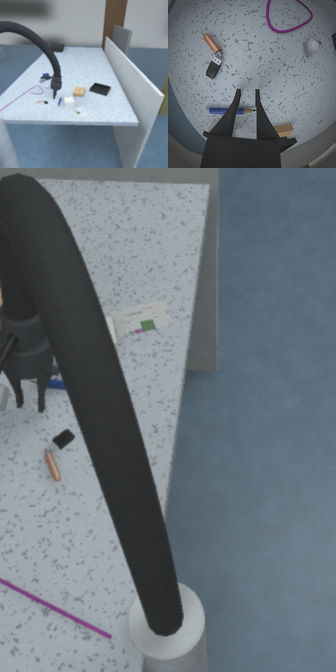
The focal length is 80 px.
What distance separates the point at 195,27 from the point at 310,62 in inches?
9.47

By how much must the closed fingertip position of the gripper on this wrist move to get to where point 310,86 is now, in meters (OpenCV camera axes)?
(0.151, -0.008, 0.018)

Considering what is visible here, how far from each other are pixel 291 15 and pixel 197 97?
25.4 cm

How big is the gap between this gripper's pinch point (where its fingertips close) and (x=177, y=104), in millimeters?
1599

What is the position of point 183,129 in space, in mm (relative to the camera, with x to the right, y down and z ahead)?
(-1875, 1259, 1187)

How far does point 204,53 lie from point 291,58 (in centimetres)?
15.5

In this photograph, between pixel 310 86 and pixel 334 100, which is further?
pixel 334 100

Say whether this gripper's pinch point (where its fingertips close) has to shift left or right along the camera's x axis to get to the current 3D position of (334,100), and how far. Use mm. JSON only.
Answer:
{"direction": "right", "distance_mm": 407}

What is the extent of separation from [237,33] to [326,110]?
42.8 centimetres

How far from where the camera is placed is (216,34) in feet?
0.315

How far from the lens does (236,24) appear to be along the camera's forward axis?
0.093 m

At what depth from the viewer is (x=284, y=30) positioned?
0.316ft

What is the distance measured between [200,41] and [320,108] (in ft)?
1.294

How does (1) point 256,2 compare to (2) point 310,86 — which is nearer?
(1) point 256,2

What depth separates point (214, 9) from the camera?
74mm

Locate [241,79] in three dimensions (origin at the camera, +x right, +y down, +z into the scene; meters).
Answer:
(-0.018, -0.007, 0.128)

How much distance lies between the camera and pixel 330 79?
0.148 m

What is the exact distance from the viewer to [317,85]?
14.9 centimetres

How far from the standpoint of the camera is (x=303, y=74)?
13.4 centimetres

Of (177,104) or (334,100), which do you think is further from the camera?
(177,104)

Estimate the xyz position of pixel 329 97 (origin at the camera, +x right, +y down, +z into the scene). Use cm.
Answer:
(30.6, 5.5, 18.0)

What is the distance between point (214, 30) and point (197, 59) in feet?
0.193

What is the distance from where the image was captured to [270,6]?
0.264ft

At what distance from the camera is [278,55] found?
0.384 ft

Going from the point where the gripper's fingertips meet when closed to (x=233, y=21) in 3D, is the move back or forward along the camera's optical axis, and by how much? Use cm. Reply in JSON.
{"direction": "back", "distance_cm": 3.9}

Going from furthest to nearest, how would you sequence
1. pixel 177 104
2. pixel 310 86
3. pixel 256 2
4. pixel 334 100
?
pixel 177 104
pixel 334 100
pixel 310 86
pixel 256 2

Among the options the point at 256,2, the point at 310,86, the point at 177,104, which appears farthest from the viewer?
the point at 177,104
